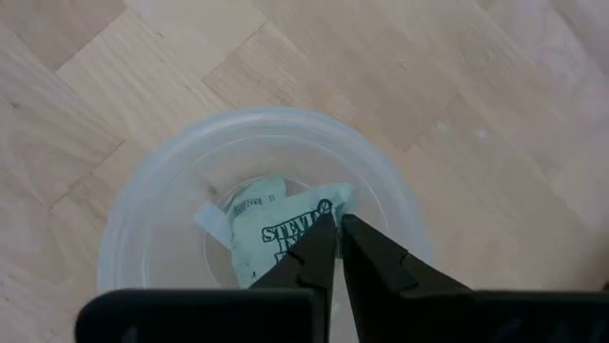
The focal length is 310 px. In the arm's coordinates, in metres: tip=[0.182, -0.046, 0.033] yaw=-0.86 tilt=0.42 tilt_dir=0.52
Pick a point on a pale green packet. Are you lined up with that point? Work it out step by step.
Pale green packet: at (269, 228)
Going straight down, the gripper lands at: (318, 213)
Error right in the image ≈ -0.024 m
Error up in the image ≈ -0.003 m
Image right, in the arm's axes = (cos(yaw), sin(yaw)) = (cos(-0.86), sin(-0.86)) = (0.652, -0.758)
Image up, in the arm's axes = (-sin(yaw), cos(yaw)) = (0.758, 0.652)
Move = error right * image right + error up * image up = -0.024 * (0.652, -0.758) + (-0.003) * (0.758, 0.652) = (-0.018, 0.016) m
Target = tip + move = (0.182, -0.046) + (-0.018, 0.016) = (0.164, -0.030) m
Distance to move = sqrt((-0.018)^2 + 0.016^2) = 0.024 m
Lined up (within 0.02 m)? 0.024 >= 0.02, so no
